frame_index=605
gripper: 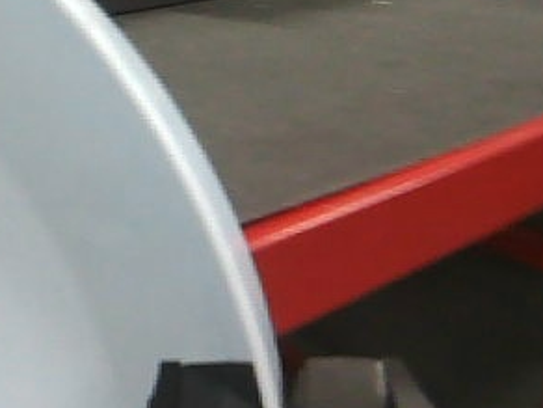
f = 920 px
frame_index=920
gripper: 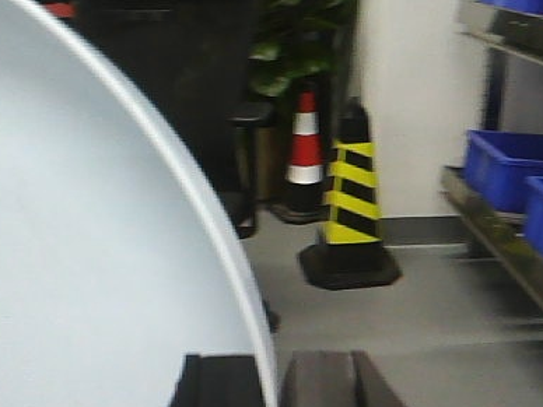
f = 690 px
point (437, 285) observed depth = 234 centimetres.
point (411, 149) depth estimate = 250 centimetres.
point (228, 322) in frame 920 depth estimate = 14 centimetres.
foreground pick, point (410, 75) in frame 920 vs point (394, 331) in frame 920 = Point (394, 331) in frame 920.
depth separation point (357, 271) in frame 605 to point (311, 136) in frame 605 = 12 centimetres.
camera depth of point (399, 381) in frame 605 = 11 centimetres.
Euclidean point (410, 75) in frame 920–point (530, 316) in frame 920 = 89 centimetres.
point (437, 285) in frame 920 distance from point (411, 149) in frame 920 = 50 centimetres.
